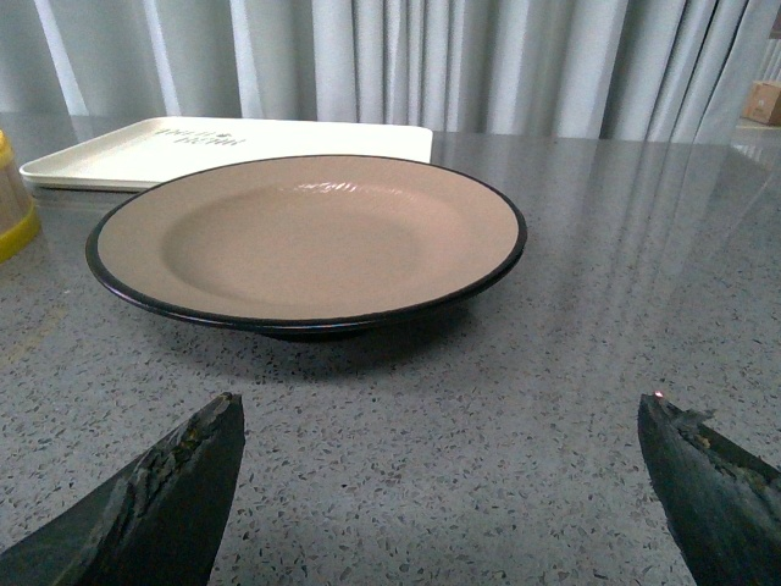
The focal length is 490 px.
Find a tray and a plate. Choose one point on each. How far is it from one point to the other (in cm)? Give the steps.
Tray: at (153, 151), depth ≈ 56.8 cm
Plate: at (288, 247), depth ≈ 29.4 cm
Gap across the image ≈ 26.0 cm
Depth gap = 56.8 − 29.4 = 27.4 cm
Total distance = √(gap across the image² + depth gap²) = √(26.0² + 27.4²) = 37.8 cm
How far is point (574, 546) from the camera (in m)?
0.15
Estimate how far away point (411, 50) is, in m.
0.63
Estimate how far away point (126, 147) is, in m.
0.58
